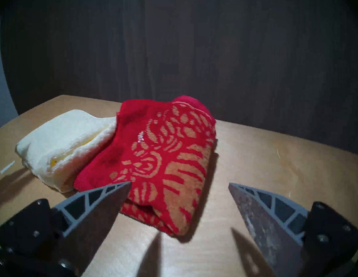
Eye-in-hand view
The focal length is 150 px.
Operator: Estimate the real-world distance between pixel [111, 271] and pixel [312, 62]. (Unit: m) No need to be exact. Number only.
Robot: 0.95
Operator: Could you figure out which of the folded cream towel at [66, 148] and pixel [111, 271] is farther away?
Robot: folded cream towel at [66, 148]
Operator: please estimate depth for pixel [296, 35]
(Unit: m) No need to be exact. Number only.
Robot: 0.55
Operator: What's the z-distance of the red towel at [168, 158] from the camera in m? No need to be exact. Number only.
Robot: 0.18
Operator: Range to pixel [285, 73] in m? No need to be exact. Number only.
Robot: 0.66
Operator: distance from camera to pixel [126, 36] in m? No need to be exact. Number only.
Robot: 0.90
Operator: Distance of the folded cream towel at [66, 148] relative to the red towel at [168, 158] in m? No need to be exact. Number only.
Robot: 0.15
